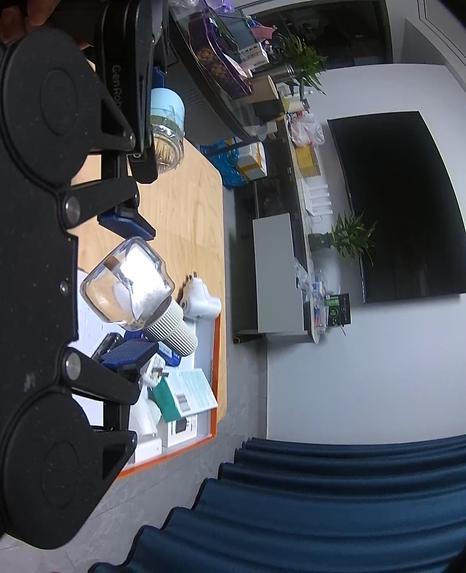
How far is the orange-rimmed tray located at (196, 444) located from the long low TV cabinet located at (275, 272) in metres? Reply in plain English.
It comes to 1.0 metres.

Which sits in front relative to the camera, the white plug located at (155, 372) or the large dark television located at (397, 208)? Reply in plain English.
The white plug, by the look of it.

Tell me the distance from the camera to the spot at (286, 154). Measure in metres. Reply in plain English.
Somewhere near 1.4 metres.

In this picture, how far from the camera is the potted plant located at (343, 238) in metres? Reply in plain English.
1.3 metres, roughly.

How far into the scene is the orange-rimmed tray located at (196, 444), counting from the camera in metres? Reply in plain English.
I'd estimate 0.3 metres.

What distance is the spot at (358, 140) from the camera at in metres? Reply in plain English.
I'd say 1.4 metres.

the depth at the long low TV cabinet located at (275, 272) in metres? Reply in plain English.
It's about 1.2 metres away.

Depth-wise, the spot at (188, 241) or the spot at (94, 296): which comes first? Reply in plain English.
The spot at (94, 296), I think.

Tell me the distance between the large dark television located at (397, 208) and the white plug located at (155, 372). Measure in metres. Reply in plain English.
~1.6 metres

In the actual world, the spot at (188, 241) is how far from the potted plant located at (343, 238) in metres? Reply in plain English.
Close to 1.1 metres.

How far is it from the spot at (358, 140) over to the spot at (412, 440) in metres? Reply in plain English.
That's roughly 2.0 metres.

